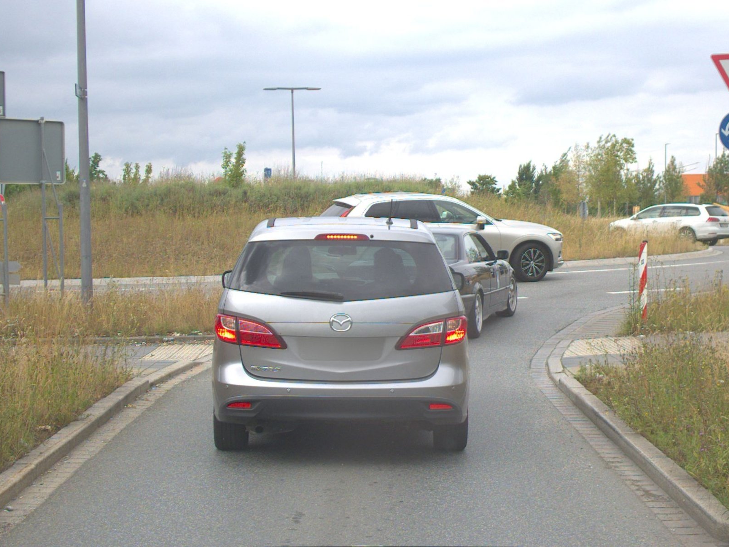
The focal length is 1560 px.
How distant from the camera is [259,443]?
10559 millimetres

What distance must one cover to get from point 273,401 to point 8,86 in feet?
41.4

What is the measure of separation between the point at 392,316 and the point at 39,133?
512 inches

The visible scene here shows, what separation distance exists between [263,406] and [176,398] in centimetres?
418

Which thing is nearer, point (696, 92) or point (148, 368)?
point (148, 368)

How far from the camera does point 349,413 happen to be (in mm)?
9847

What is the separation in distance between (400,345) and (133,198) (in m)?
30.0

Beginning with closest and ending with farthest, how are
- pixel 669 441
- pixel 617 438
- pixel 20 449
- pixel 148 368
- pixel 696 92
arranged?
pixel 20 449
pixel 669 441
pixel 617 438
pixel 148 368
pixel 696 92

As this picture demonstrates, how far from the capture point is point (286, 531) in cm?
814

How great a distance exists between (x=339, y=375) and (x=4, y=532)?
8.35 ft

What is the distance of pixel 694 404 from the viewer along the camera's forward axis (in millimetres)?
10799

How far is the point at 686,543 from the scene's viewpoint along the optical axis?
26.0 feet

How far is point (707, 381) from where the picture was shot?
1079cm

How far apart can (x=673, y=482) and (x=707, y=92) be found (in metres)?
13.0

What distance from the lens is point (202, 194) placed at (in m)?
38.2

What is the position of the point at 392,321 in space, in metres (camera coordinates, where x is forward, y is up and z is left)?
(9.88, -0.30, -0.18)

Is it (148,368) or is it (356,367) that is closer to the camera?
(356,367)

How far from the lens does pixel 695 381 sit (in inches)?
433

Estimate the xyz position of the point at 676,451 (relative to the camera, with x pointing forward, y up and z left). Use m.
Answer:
(9.95, -1.13, -1.99)

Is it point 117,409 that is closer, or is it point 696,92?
point 117,409

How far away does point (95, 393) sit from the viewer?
484 inches

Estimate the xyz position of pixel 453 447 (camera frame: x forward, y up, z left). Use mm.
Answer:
(10044, -1110, -574)

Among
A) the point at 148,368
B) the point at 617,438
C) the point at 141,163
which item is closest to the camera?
the point at 617,438
